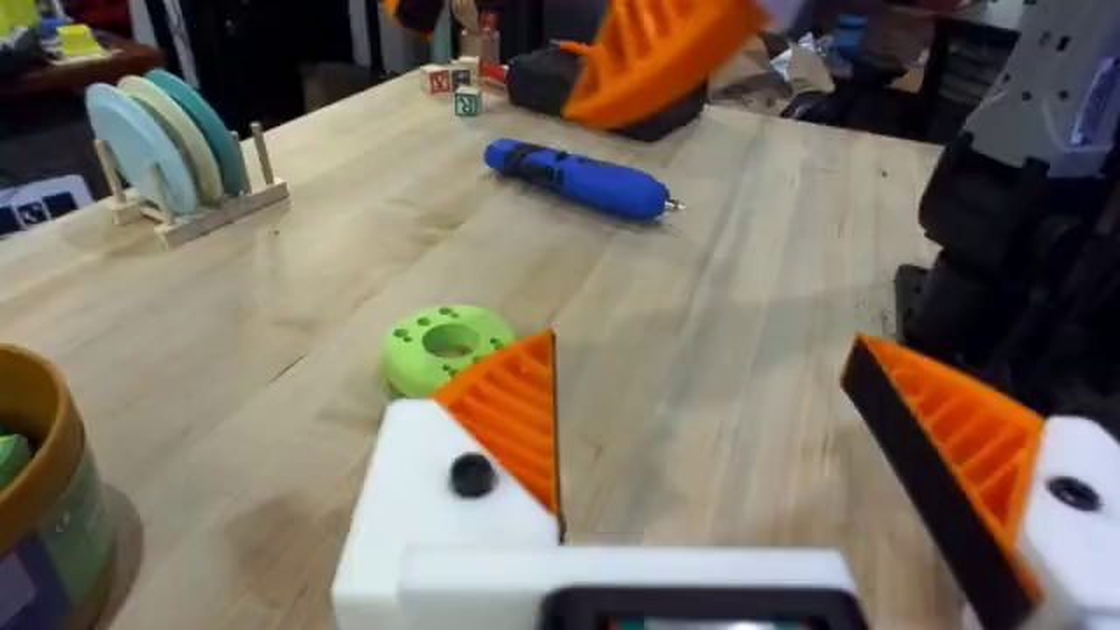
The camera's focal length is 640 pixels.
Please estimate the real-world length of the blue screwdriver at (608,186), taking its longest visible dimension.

21.6 cm

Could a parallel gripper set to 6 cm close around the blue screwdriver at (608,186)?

yes

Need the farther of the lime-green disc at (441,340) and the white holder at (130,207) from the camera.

the white holder

